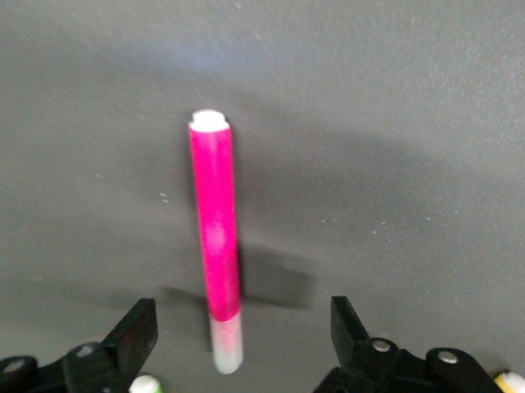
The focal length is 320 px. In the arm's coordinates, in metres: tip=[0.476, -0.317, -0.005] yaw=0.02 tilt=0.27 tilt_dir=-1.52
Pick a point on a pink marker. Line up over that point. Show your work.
Pink marker: pixel (215, 246)
Spot straight below the gripper: (245, 312)
Error right in the picture ≈ -0.011 m
Error up in the picture ≈ 0.047 m
Picture right, in the arm's axes = (cos(yaw), sin(yaw)) = (cos(0.02), sin(0.02)) = (1.000, 0.020)
Picture up, in the arm's axes = (-sin(yaw), cos(yaw)) = (-0.020, 1.000)
Move = error right × picture right + error up × picture up = -0.011 × (1.000, 0.020) + 0.047 × (-0.020, 1.000) = (-0.012, 0.047) m
Target = tip + move = (0.476, -0.317) + (-0.012, 0.047) = (0.464, -0.270) m
Distance to move = √((-0.012)² + 0.047²) = 0.049 m
Lined up already (within 0.02 m)? 0.049 ≥ 0.02, so no
